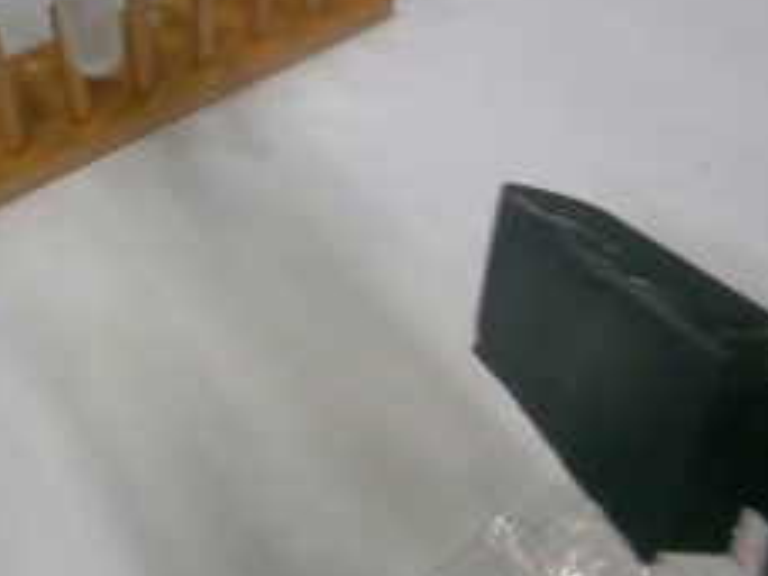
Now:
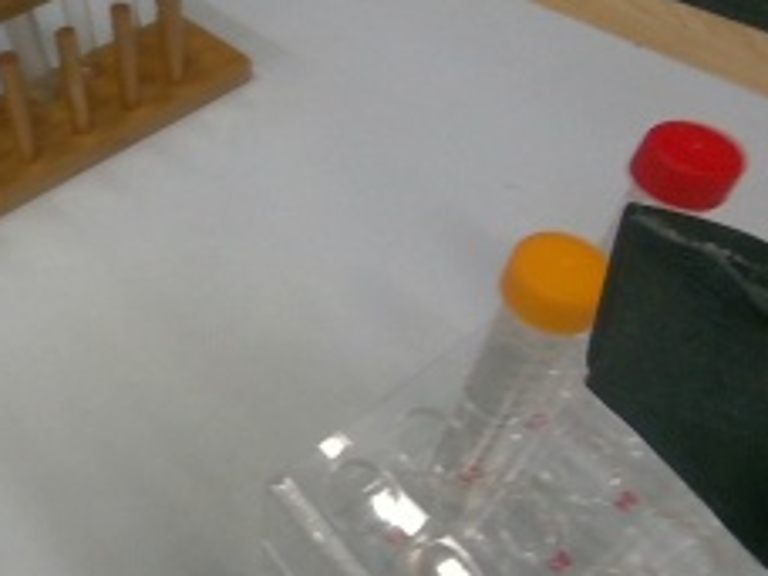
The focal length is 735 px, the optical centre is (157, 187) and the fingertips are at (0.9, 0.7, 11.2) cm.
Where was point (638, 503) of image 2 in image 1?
out of view
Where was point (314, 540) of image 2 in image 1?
out of view
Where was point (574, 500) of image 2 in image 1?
out of view
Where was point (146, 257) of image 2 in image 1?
[271, 215]
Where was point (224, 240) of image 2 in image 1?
[360, 202]
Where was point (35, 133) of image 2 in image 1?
[154, 63]
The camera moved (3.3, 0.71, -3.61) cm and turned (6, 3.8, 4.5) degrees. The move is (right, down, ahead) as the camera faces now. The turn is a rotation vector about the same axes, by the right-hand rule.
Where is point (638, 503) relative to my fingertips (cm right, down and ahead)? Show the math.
In image 1: out of view, so can't triangulate
Depth ≈ 16.9 cm
Right of the camera ≈ 11.2 cm
Down from the camera ≈ 7.4 cm
From the fingertips = (right, down, depth) − fingertips = (11.2, 7.4, 16.9) − (0.9, 0.7, 11.2) = (10.3, 6.7, 5.7) cm
If I closed now, would that point be between the fingertips? no
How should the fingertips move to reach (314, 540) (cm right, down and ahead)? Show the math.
In image 1: out of view, so can't triangulate
Depth ≈ 16.9 cm
Right of the camera = (x − centre x) × depth / focal length = (314 − 157) × 16.9 / 735 = 3.6 cm
Down from the camera = (y − centre y) × depth / focal length = (540 − 187) × 16.9 / 735 = 8.1 cm
From the fingertips = (right, down, depth) − fingertips = (3.6, 8.1, 16.9) − (0.9, 0.7, 11.2) = (2.7, 7.4, 5.7) cm
If I closed now, would that point be between the fingertips? no
